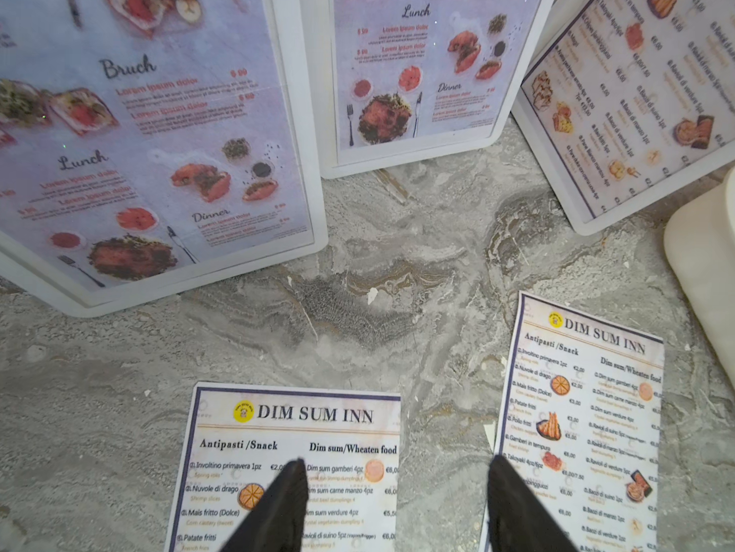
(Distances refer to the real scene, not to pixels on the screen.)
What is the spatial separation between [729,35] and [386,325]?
10.73 inches

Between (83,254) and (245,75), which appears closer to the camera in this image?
(245,75)

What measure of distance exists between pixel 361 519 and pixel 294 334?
12.2 cm

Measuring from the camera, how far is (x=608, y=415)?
255mm

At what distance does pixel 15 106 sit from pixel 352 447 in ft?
0.735

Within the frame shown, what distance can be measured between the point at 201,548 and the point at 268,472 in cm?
5.1

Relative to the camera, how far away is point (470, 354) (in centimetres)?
25.6

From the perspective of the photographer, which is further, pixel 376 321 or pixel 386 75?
pixel 376 321

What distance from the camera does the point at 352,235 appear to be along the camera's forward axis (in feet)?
0.885

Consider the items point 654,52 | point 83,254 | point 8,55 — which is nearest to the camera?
point 8,55

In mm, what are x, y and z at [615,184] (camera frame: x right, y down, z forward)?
(205, -70, 263)

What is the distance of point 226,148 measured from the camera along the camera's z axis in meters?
0.171

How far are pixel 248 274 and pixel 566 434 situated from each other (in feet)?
0.870

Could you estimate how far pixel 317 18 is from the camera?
0.185 metres

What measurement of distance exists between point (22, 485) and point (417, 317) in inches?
10.02

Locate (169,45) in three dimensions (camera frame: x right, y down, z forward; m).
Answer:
(-0.071, -0.078, 0.131)

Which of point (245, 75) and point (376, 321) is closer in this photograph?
point (245, 75)

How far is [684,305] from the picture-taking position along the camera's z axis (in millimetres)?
287

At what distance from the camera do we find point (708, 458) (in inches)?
10.06

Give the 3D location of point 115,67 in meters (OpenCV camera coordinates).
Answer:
(-0.090, -0.070, 0.131)

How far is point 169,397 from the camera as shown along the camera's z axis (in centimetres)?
23.0

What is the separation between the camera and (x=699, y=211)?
0.829 feet

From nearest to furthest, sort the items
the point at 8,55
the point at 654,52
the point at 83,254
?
the point at 8,55 → the point at 83,254 → the point at 654,52
